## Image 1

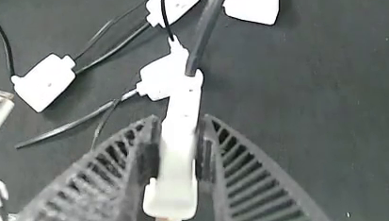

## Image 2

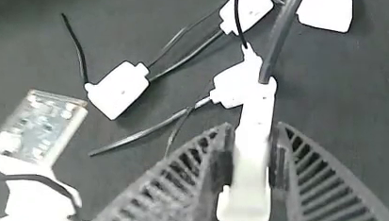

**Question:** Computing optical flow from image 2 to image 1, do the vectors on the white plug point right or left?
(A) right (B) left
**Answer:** B

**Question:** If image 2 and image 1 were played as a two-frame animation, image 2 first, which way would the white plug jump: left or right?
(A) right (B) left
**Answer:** B

